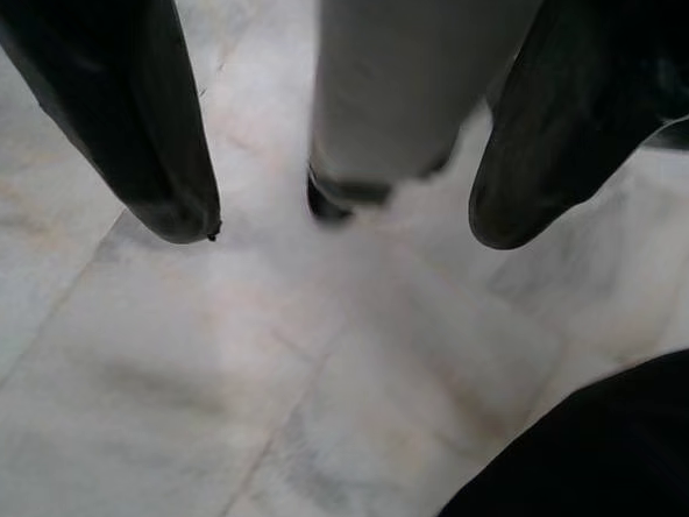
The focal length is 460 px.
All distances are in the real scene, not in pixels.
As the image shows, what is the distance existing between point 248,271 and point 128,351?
17.9 cm

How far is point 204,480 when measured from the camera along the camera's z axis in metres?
0.574

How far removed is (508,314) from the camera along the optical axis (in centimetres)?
62.2

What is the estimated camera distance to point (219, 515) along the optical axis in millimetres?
573

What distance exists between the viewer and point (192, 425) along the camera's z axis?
0.577m

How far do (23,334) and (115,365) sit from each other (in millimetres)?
121

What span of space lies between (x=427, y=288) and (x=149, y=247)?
36.1cm

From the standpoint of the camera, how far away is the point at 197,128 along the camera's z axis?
0.087 meters

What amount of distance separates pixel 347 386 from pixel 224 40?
47.3 cm

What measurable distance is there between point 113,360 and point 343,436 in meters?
0.307

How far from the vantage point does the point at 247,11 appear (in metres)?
0.605

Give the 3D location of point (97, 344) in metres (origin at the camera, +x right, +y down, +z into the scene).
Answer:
(-0.311, 0.108, 0.574)

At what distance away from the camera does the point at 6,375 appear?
563 mm

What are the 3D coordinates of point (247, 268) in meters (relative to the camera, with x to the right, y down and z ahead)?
(-0.125, 0.013, 0.595)

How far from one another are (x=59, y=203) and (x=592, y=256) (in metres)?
0.710

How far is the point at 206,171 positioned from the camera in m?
0.093

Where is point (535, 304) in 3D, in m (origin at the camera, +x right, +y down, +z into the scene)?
(0.257, 0.062, 0.628)

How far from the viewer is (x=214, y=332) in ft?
1.924
